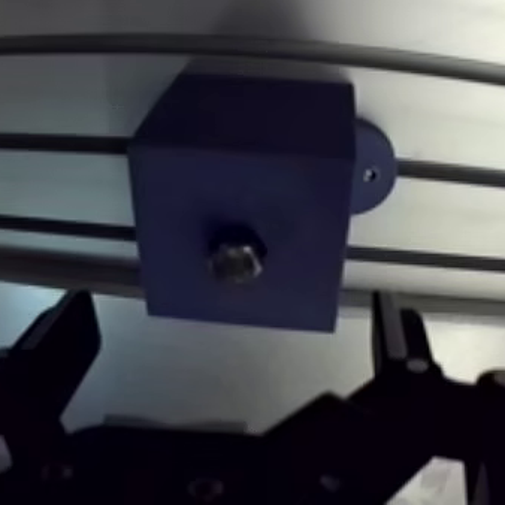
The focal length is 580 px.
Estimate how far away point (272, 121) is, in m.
0.197
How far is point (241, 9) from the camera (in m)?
0.214
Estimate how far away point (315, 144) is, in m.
0.185
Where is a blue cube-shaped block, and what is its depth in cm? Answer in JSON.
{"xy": [242, 141], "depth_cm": 18.2}
